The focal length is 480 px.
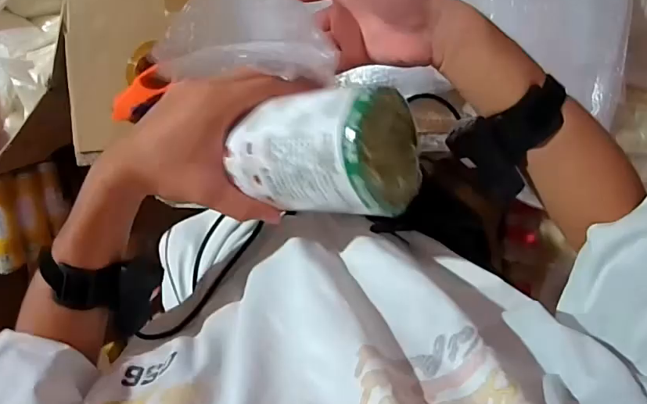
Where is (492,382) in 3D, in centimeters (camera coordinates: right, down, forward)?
(9.3, 9.4, 23.5)

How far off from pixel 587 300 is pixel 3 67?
1.253m

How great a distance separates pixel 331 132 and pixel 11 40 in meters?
1.121

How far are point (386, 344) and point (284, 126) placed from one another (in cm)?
15.4

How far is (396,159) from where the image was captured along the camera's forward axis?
0.317 metres

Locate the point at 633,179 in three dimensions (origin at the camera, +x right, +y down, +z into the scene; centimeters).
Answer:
(25.5, -2.4, 33.6)

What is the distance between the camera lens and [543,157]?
355 millimetres

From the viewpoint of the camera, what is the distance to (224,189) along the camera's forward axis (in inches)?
13.71

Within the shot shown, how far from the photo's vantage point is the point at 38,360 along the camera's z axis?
0.984 ft

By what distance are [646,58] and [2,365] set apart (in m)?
1.053

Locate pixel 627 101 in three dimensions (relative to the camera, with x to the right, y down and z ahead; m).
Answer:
(0.563, -0.196, 0.747)

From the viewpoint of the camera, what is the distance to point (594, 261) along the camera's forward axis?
1.126ft

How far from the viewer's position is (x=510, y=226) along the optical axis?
126.7cm

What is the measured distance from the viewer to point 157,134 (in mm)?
331

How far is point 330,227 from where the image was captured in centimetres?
44.9

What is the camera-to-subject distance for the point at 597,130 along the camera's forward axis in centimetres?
33.9
